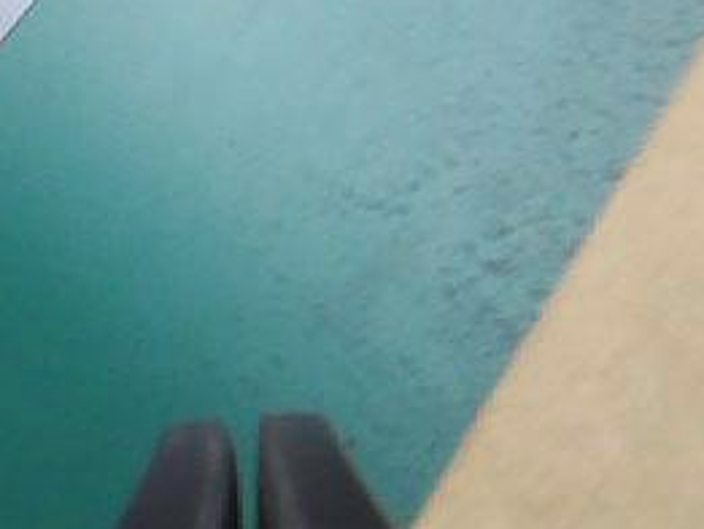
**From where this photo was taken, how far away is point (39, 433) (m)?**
0.602 meters

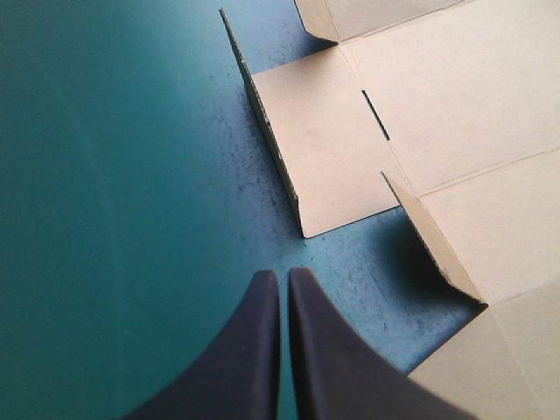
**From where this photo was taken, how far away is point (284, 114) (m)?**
0.417 meters

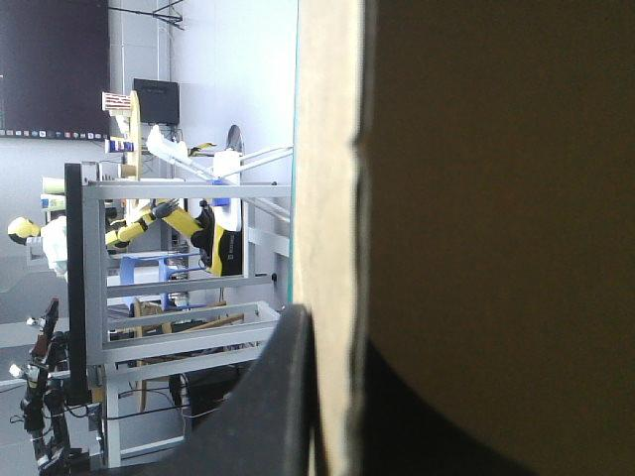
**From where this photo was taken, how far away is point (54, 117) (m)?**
4.361 meters

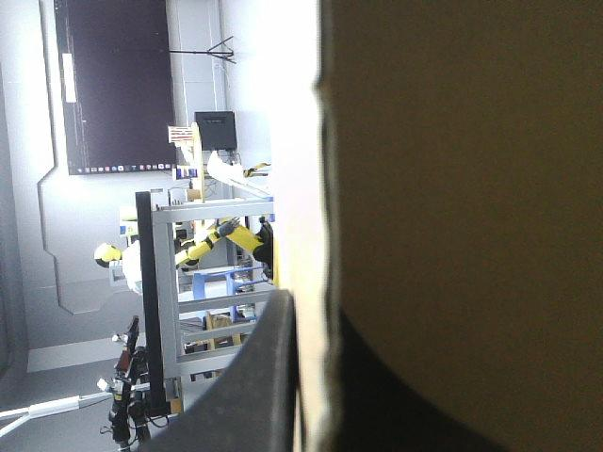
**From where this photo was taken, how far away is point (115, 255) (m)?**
4.034 meters

